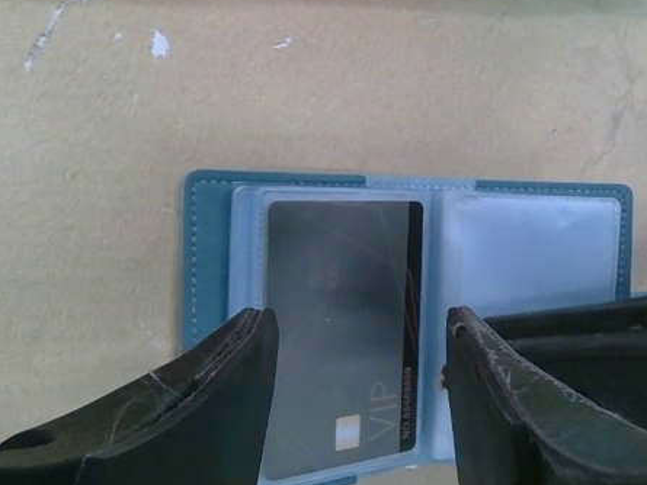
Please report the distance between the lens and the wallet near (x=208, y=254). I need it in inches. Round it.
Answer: 7in.
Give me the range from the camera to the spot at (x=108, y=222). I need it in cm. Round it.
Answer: 18cm.
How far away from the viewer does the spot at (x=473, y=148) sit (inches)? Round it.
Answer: 9in.
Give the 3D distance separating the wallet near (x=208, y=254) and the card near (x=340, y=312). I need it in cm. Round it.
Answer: 4cm.
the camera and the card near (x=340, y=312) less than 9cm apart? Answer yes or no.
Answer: No.
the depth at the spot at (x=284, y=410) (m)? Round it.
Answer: 0.20m.
